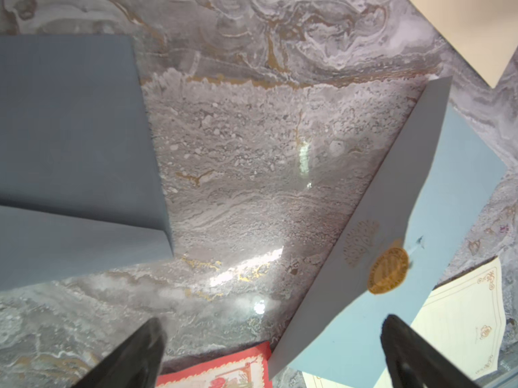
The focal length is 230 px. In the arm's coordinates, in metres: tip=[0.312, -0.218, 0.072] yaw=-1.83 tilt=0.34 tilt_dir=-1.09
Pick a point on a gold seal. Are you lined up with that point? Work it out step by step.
Gold seal: pixel (389, 268)
Where the gripper would land: (250, 257)
Error right in the picture ≈ 0.057 m
Error up in the picture ≈ 0.015 m, after correcting for the viewing angle (in raw pixels, the point is below the landing spot)
Picture right, in the arm's axes = (cos(yaw), sin(yaw)) = (cos(-1.83), sin(-1.83)) = (-0.256, -0.967)
Picture up, in the arm's axes = (-sin(yaw), cos(yaw)) = (0.967, -0.256)
Move = error right * picture right + error up * picture up = 0.057 * (-0.256, -0.967) + 0.015 * (0.967, -0.256) = (0.000, -0.059) m
New position = tip + move = (0.312, -0.218) + (0.000, -0.059) = (0.312, -0.277) m
Distance to move = sqrt(0.000^2 + (-0.059)^2) = 0.059 m
Lined up (within 0.02 m)? 0.059 >= 0.02, so no
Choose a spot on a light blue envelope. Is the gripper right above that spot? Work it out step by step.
Light blue envelope: pixel (436, 178)
Where the gripper would land: (250, 257)
Error right in the picture ≈ 0.146 m
Error up in the picture ≈ 0.043 m
Picture right, in the arm's axes = (cos(yaw), sin(yaw)) = (cos(-1.83), sin(-1.83)) = (-0.256, -0.967)
Picture up, in the arm's axes = (-sin(yaw), cos(yaw)) = (0.967, -0.256)
Move = error right * picture right + error up * picture up = 0.146 * (-0.256, -0.967) + 0.043 * (0.967, -0.256) = (0.004, -0.152) m
New position = tip + move = (0.312, -0.218) + (0.004, -0.152) = (0.316, -0.370) m
Distance to move = sqrt(0.004^2 + (-0.152)^2) = 0.152 m
Lined up (within 0.02 m)? 0.152 >= 0.02, so no
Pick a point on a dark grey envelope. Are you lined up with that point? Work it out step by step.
Dark grey envelope: pixel (59, 206)
Where the gripper would land: (250, 257)
Error right in the picture ≈ -0.099 m
Error up in the picture ≈ 0.040 m
Picture right, in the arm's axes = (cos(yaw), sin(yaw)) = (cos(-1.83), sin(-1.83)) = (-0.256, -0.967)
Picture up, in the arm's axes = (-sin(yaw), cos(yaw)) = (0.967, -0.256)
Move = error right * picture right + error up * picture up = -0.099 * (-0.256, -0.967) + 0.040 * (0.967, -0.256) = (0.064, 0.085) m
New position = tip + move = (0.312, -0.218) + (0.064, 0.085) = (0.376, -0.133) m
Distance to move = sqrt(0.064^2 + 0.085^2) = 0.106 m
Lined up (within 0.02 m)? 0.106 >= 0.02, so no
